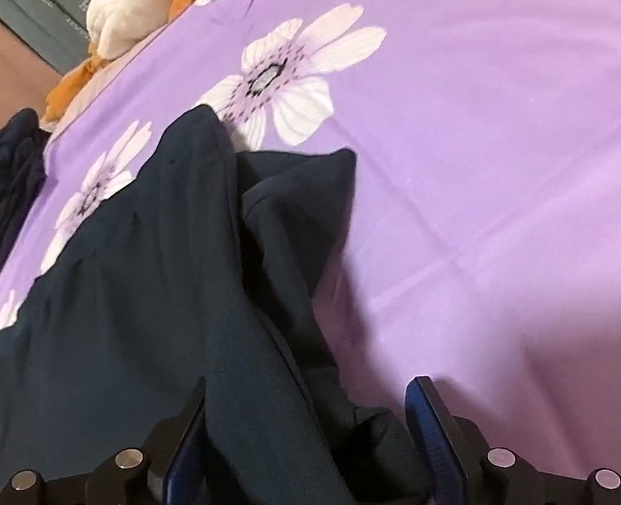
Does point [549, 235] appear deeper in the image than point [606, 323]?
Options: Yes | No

Yes

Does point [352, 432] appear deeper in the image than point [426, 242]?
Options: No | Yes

No

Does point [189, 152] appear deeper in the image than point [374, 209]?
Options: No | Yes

Yes

